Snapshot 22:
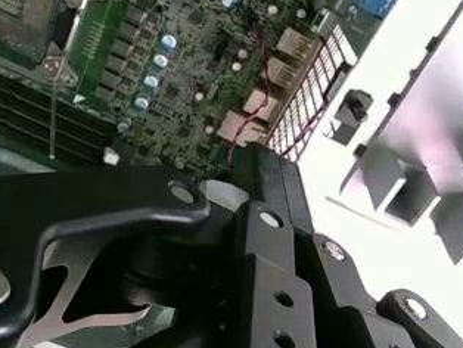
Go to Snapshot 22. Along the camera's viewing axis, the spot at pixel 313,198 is 411 millimetres out.
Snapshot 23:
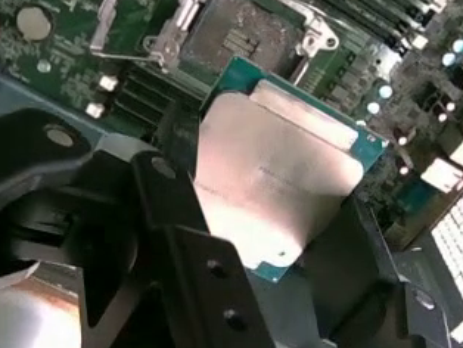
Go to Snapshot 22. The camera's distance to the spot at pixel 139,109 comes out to 359 millimetres.
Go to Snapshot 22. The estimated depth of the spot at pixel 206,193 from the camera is 128 millimetres.
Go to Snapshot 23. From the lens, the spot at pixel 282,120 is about 138 millimetres away.
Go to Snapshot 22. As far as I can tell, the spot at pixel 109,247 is 105 millimetres from the camera.
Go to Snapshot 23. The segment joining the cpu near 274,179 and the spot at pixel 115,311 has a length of 62 millimetres.
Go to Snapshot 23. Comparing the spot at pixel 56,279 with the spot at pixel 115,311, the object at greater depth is the spot at pixel 56,279.
